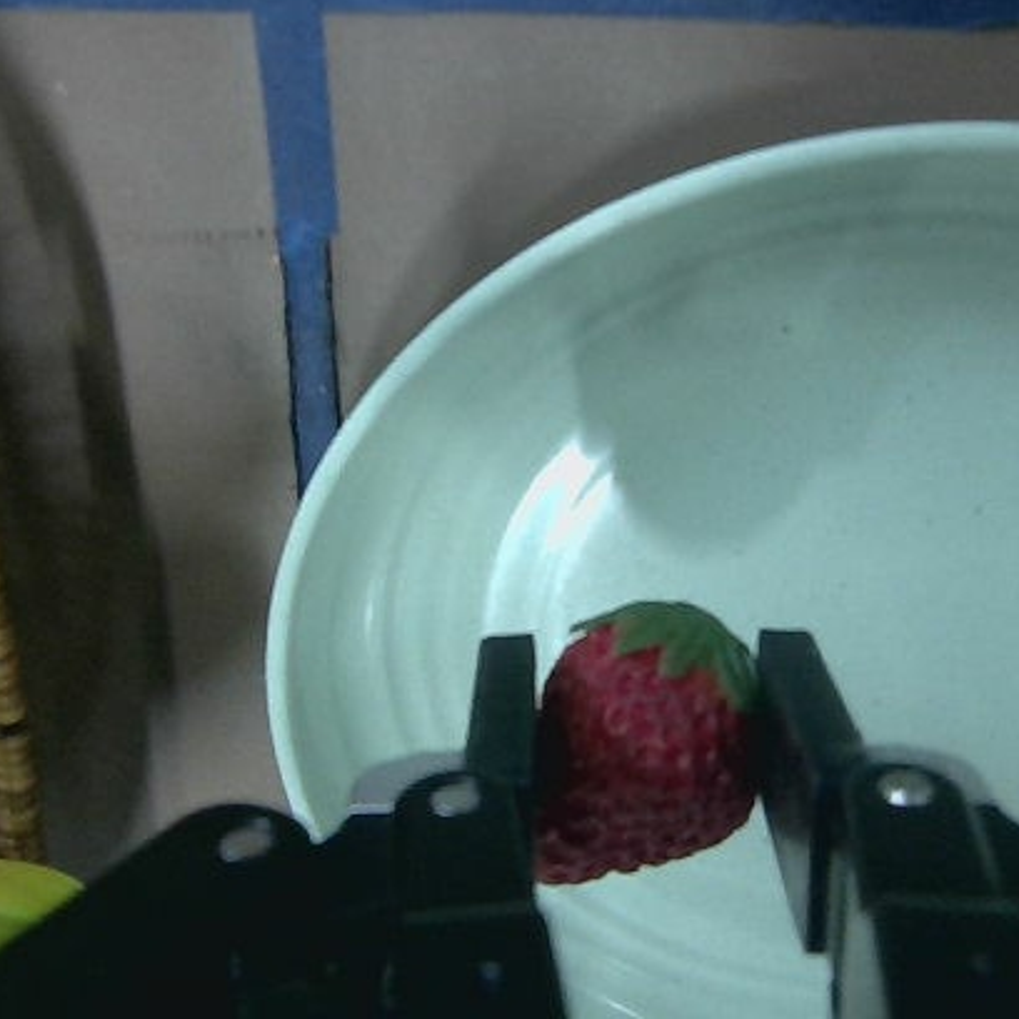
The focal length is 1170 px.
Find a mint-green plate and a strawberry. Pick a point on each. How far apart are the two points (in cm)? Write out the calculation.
Mint-green plate: at (965, 400), depth: about 17.2 cm
Strawberry: at (643, 725), depth: about 13.9 cm
Offset across the image: about 6.3 cm
Depth offset = 17.2 - 13.9 = 3.3 cm
Distance = sqrt(offset across the image^2 + depth offset^2) = sqrt(6.3^2 + 3.3^2) = 7.1 cm
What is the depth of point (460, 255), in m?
0.176
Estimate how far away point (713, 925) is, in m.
0.226
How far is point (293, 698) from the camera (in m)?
0.186
